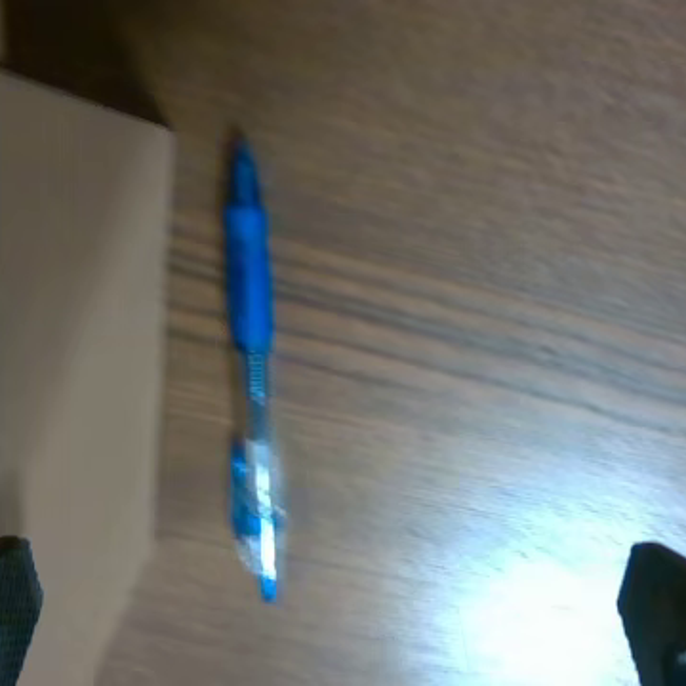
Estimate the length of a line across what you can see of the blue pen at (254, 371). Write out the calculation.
Actual size ≈ 14.2 cm
Edge pixels: (250, 151), (259, 589)
Size in pixels = sqrt((259 - 250)^2 + (589 - 151)^2) = 438 px
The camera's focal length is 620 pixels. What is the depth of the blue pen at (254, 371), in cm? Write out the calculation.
Depth = focal length * actual size / size in pixels = 620 * 14.2 / 438 = 20.1 cm
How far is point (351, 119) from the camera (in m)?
0.174
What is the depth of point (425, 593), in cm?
21.4
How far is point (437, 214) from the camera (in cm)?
18.1
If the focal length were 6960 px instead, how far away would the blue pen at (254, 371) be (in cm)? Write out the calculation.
Depth = focal length * actual size / size in pixels = 6960 * 14.2 / 438 = 225.6 cm
